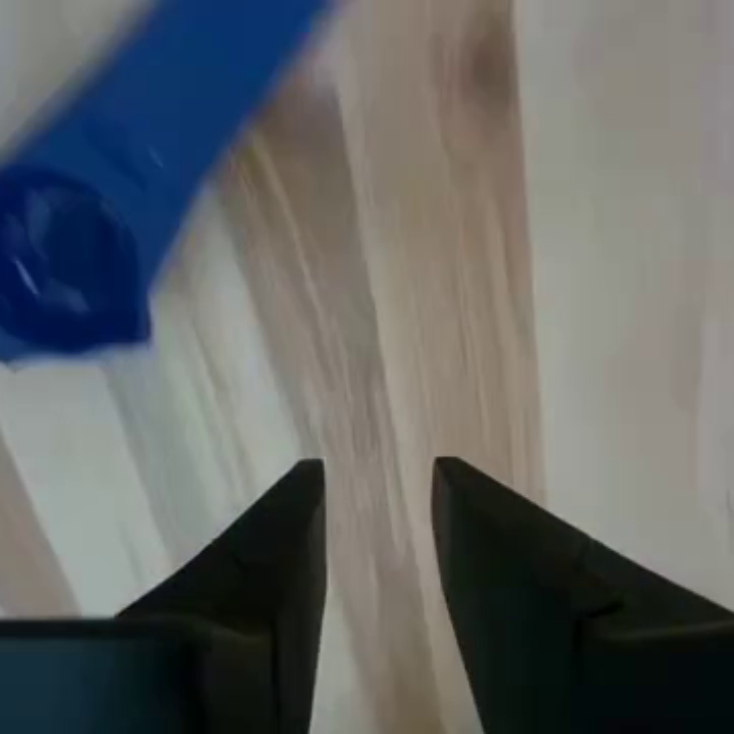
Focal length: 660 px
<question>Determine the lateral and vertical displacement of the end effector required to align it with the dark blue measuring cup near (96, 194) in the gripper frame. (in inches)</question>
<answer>left 2.5 inches, then up 1.6 inches</answer>
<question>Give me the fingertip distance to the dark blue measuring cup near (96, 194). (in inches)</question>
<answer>4.1 inches</answer>
